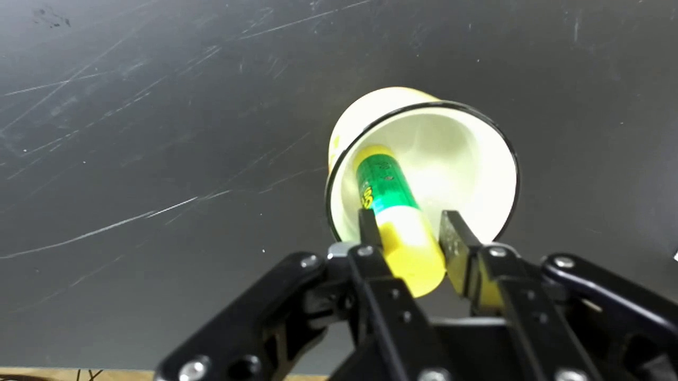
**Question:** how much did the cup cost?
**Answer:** Can't tell the cup's price from a photo.

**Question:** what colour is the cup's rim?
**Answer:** The cup's rim is black.

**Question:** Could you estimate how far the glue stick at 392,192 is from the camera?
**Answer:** 18.5cm

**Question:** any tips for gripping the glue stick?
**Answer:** Grip gently around its sides.

